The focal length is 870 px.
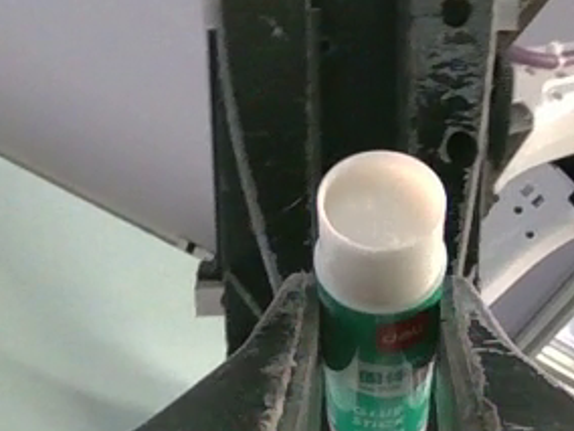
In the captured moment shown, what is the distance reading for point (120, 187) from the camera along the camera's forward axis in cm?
93.0

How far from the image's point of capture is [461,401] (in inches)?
3.54

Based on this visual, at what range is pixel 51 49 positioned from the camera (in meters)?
0.860

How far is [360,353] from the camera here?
131mm

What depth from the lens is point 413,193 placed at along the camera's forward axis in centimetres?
12.2

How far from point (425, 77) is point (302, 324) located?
108mm

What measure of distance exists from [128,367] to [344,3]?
55.7 centimetres

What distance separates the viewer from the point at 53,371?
26.90 inches

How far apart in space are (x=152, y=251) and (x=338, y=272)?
73.9 cm

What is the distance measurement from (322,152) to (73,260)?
61.1cm

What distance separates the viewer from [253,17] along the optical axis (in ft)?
0.682

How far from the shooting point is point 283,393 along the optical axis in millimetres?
95

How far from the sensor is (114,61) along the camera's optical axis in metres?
0.858

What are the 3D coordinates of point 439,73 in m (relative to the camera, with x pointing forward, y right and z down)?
(0.210, 0.038, -0.035)

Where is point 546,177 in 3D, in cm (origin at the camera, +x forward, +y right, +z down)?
(54.8, 16.9, -2.5)

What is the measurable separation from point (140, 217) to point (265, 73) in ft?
2.461

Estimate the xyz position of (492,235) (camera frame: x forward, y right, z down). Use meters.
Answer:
(0.564, 0.137, 0.013)
